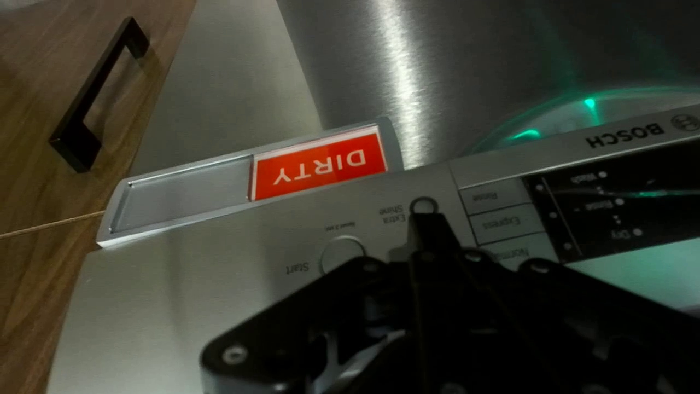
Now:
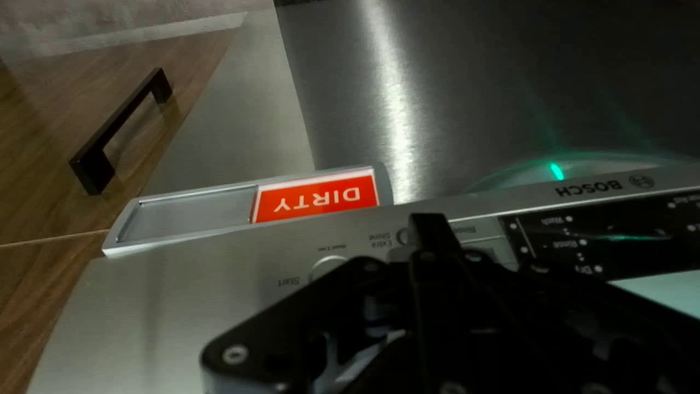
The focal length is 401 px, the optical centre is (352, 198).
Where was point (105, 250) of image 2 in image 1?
[100, 243]
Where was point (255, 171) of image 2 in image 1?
[251, 134]
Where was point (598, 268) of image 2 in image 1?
[637, 231]
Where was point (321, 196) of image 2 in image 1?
[323, 162]
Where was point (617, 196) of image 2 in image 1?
[657, 143]
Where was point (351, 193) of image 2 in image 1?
[355, 157]
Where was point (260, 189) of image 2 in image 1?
[256, 159]
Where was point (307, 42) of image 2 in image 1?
out of view
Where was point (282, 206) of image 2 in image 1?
[282, 177]
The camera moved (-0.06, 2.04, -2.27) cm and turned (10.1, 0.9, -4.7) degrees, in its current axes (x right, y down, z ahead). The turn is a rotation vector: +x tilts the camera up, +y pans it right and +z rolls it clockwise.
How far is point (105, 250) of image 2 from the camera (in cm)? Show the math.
Same point in image 1: (100, 243)
Lens distortion: small
Corrected for the turn = (100, 243) rotated by (-10.1, -0.9, 4.7) degrees = (77, 295)
Disparity in y = 295 - 250 = 45 px
Pixels from centre = 295 - 198 = 97 px
Depth = (focal length * move down - pixels from centre * move ahead) / disparity = (401 * 2.04 - 97 * (-2.27)) / 45 = (818.04 - (-220.19)) / 45 = 1038.23 / 45 = 23.1 cm
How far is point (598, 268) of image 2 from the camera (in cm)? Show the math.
Same point in image 1: (637, 231)
Lens distortion: small
Corrected for the turn = (637, 231) rotated by (-10.1, -0.9, 4.7) degrees = (631, 327)
Disparity in y = 327 - 268 = 59 px
Pixels from centre = 327 - 198 = 129 px
Depth = (focal length * move down - pixels from centre * move ahead) / disparity = (401 * 2.04 - 129 * (-2.27)) / 59 = (818.04 - (-292.83)) / 59 = 1110.87 / 59 = 18.8 cm
